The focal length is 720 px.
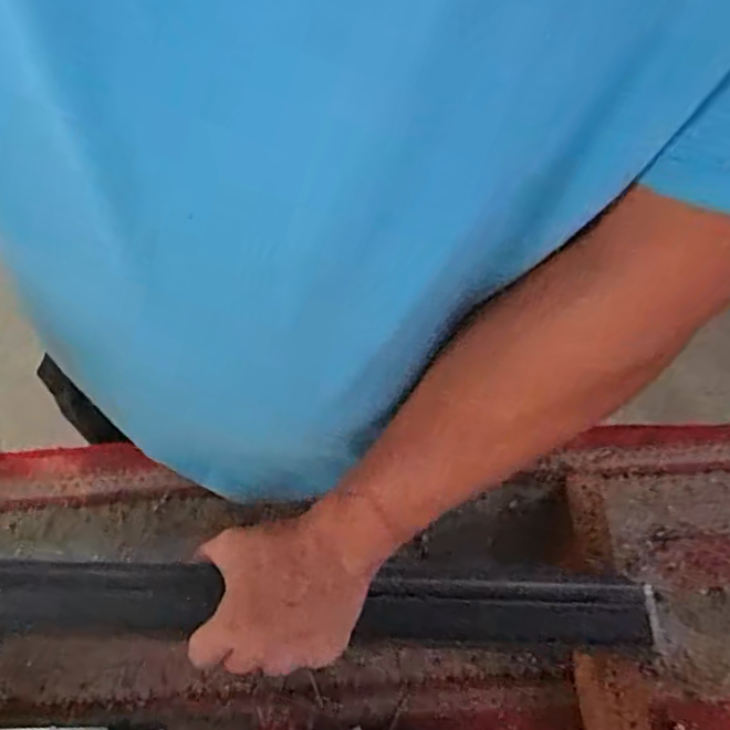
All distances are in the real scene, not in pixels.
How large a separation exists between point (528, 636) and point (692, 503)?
19.3 centimetres

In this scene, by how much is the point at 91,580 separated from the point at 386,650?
0.746 feet

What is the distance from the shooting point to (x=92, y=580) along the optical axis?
1.624 feet

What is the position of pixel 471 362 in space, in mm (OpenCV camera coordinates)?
(44, 4, 339)

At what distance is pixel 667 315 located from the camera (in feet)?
0.937

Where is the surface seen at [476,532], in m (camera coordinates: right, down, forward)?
(0.080, 0.134, 0.546)

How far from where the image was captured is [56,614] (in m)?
0.476

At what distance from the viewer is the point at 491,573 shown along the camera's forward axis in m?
0.534

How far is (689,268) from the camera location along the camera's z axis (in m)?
0.277

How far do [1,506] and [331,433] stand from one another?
0.298m

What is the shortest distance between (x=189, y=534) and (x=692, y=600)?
0.389 metres

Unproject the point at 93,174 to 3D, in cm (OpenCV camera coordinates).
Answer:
(-9.7, -6.3, 25.7)

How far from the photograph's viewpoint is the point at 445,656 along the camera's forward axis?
0.503 m

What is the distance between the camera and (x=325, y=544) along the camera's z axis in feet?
1.398

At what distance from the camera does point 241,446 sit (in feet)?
1.370

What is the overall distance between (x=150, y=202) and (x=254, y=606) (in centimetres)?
26.1

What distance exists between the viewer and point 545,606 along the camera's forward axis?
51.8cm
